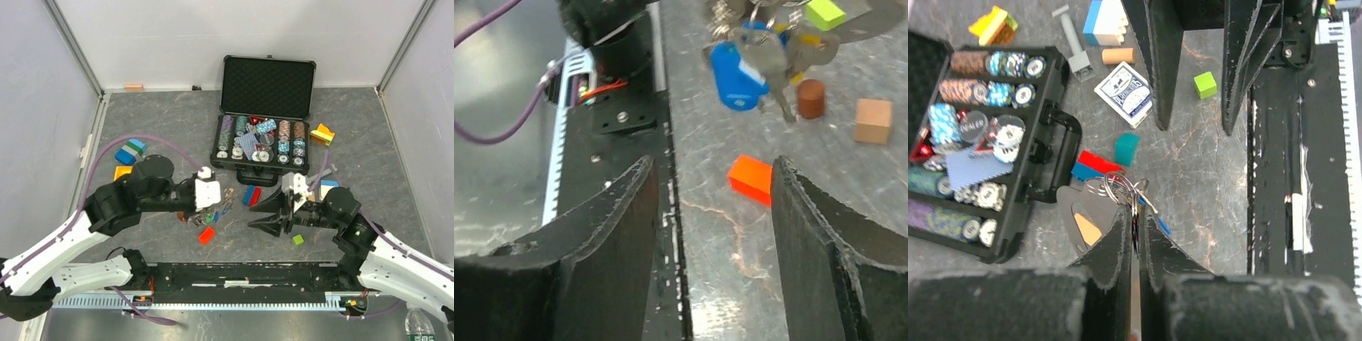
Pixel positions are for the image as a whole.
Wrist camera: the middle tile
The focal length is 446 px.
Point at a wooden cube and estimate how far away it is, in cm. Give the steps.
Position in the image: (873, 119)
Edge pixels: (871, 143), (875, 99)
Size in pixels = sqrt((875 - 871)^2 + (143 - 99)^2) = 44 px
True size: about 4.1 cm
Distance = focal length * true size / size in pixels = 446 * 4.1 / 44 = 41.6 cm
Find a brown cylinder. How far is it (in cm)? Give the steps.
Position in the image: (811, 97)
Edge pixels: (810, 79), (810, 119)
Size in pixels = 119 - 79 = 40 px
True size: about 3.9 cm
Distance = focal length * true size / size in pixels = 446 * 3.9 / 40 = 43.5 cm
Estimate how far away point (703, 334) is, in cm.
33.9
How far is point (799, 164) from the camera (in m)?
0.420
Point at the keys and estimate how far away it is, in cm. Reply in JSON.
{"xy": [738, 67], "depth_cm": 16.9}
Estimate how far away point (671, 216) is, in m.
0.405
